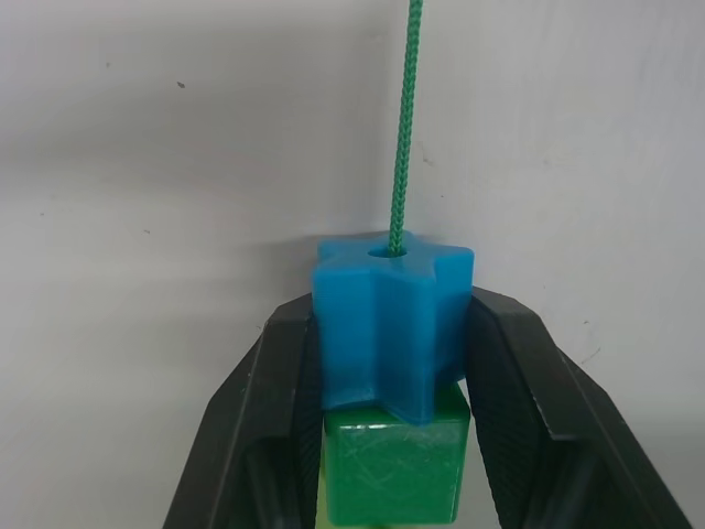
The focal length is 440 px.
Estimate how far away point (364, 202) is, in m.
0.105
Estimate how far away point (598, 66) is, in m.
0.097
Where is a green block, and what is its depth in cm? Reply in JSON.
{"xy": [392, 471], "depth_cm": 8.7}
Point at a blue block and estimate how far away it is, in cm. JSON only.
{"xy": [390, 313], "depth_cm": 7.9}
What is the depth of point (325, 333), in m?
0.082
